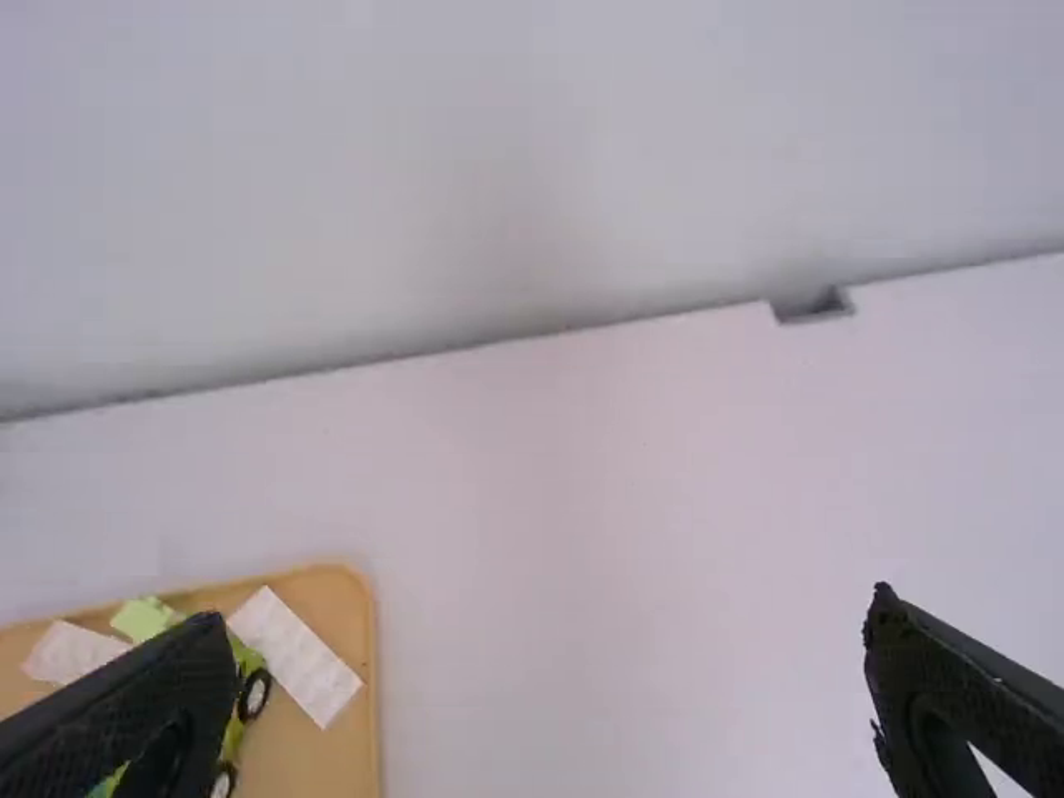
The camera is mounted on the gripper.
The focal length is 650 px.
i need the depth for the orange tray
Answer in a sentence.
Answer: I'd estimate 0.362 metres.
